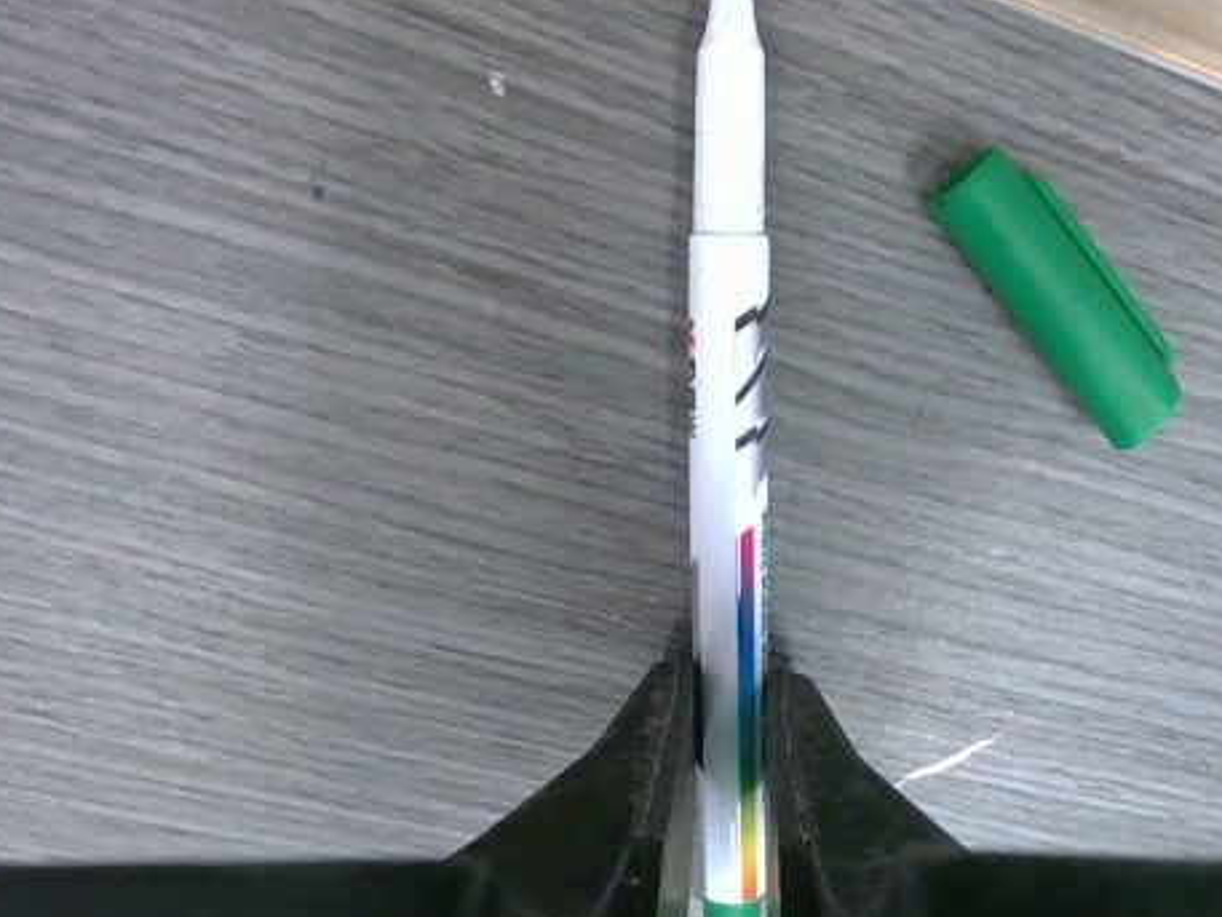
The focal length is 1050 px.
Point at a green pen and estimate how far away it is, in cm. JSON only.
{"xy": [731, 407], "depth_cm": 13.3}
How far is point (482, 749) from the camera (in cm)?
15.1
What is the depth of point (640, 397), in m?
0.138
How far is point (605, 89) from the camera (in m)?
0.127
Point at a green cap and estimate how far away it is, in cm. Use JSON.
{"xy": [1057, 295], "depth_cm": 13.2}
